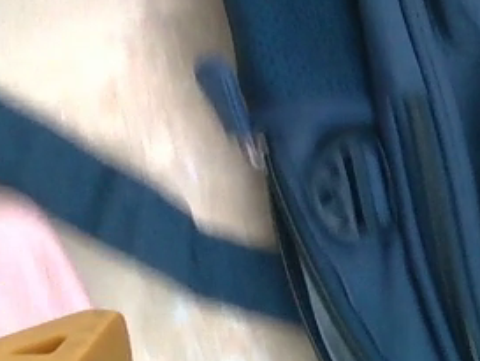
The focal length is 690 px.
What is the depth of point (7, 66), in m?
0.207
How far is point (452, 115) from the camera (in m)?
0.226
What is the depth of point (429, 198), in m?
0.218
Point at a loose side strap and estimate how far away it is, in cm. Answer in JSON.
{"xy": [87, 194], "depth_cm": 20.7}
